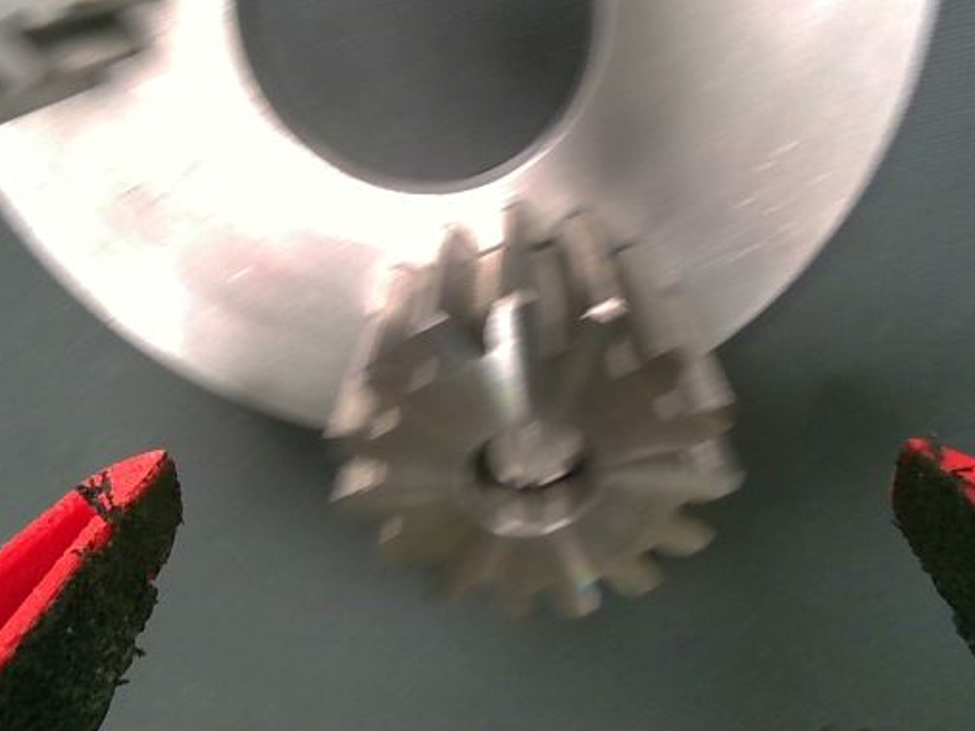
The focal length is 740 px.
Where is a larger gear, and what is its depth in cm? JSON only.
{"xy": [529, 426], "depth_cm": 9.0}
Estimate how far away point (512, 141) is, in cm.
11.0
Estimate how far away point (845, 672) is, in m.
0.16
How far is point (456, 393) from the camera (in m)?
0.09
